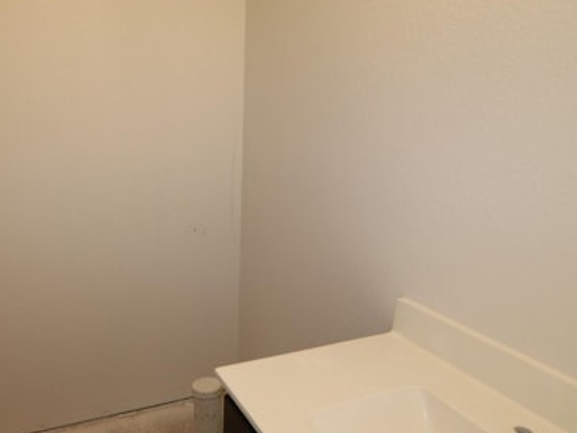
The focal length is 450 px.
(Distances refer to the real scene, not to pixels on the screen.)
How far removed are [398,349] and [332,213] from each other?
0.46 metres

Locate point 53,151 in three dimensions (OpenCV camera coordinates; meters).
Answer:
(-0.88, -0.24, 1.56)

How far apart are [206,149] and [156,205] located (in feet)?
1.05

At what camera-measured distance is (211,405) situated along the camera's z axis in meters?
1.75

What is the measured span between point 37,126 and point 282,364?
1.22 m

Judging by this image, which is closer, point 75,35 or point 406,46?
point 406,46

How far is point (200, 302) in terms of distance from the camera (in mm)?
2034

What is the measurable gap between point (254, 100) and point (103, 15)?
65 cm

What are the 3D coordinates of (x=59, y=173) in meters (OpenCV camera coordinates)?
(-0.87, -0.16, 1.59)

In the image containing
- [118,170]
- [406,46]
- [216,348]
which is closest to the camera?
[406,46]

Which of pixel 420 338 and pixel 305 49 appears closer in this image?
pixel 420 338

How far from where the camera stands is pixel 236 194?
1.99 meters

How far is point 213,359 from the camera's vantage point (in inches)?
84.6

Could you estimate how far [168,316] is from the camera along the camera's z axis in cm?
197

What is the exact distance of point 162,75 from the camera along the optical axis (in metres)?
1.72

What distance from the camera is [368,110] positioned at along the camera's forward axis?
1.27m

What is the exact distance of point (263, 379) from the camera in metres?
0.94

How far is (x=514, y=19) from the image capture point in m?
0.92

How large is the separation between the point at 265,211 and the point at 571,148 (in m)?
1.12

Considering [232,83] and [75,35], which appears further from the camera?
[232,83]

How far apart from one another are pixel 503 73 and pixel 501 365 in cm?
57

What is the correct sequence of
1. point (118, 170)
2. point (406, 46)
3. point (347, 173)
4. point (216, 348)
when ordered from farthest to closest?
1. point (216, 348)
2. point (118, 170)
3. point (347, 173)
4. point (406, 46)

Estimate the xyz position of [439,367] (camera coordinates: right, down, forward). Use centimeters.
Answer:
(33, 34, 108)
